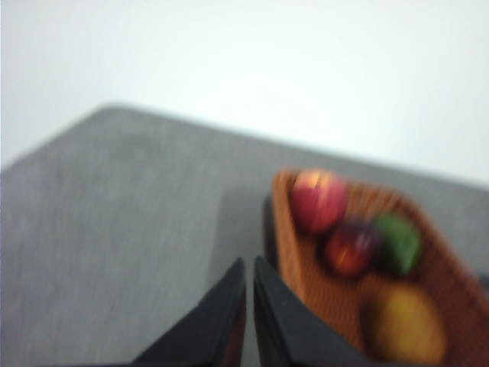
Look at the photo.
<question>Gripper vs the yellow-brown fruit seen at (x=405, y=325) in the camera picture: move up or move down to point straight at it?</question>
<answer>down</answer>
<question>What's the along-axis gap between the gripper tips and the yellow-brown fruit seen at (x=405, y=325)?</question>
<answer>about 11.6 cm</answer>
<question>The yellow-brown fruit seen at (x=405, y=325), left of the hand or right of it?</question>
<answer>right</answer>
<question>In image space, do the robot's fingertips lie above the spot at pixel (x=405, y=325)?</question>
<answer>yes</answer>
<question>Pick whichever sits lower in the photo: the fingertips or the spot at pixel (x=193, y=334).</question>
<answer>the spot at pixel (x=193, y=334)</answer>
